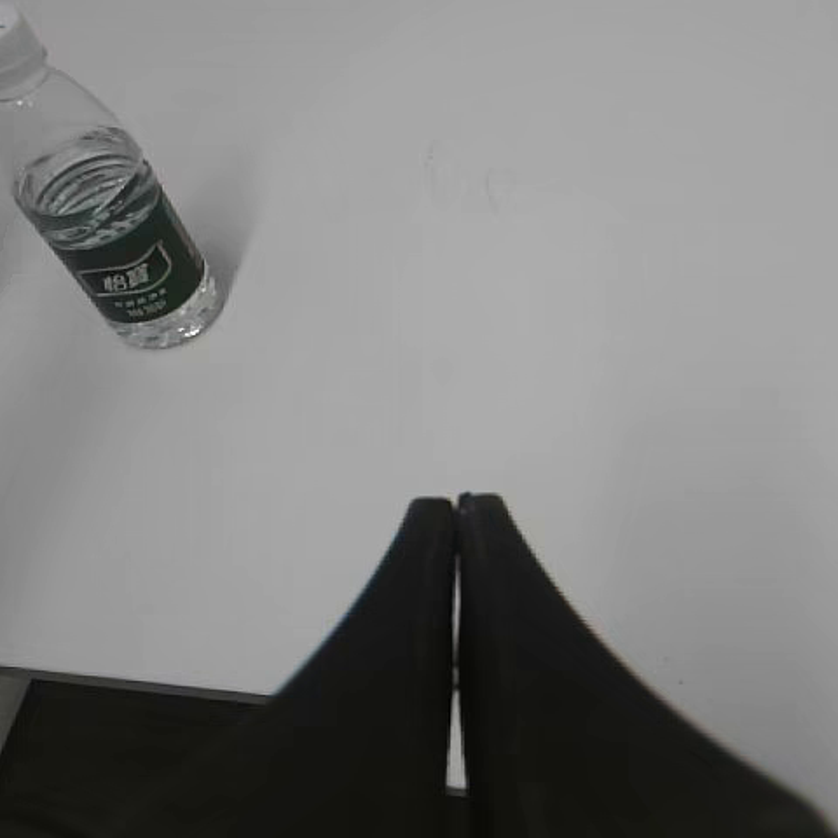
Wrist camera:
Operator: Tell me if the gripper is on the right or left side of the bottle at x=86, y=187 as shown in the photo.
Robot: Right
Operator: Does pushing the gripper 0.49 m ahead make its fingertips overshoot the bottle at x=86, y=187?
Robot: Yes
